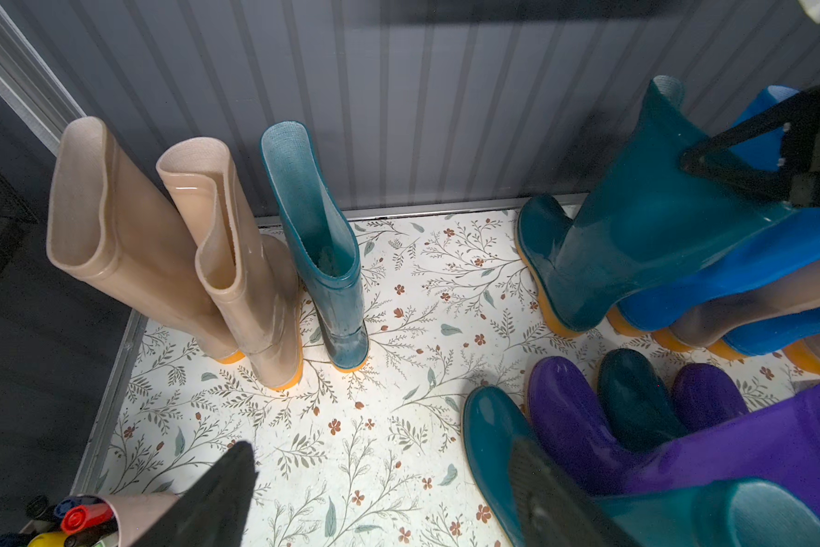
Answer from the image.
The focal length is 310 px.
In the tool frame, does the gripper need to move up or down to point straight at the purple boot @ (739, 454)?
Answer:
The gripper should go down.
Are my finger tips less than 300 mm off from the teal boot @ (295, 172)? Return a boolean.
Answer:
true
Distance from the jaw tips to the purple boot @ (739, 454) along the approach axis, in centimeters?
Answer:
Roughly 6.4 cm.
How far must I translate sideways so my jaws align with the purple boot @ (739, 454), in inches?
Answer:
Close to 8.9 in right.
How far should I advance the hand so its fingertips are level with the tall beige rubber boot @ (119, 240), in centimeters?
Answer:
It's 15.8 cm.
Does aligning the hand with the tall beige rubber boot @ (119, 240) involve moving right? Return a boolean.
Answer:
false
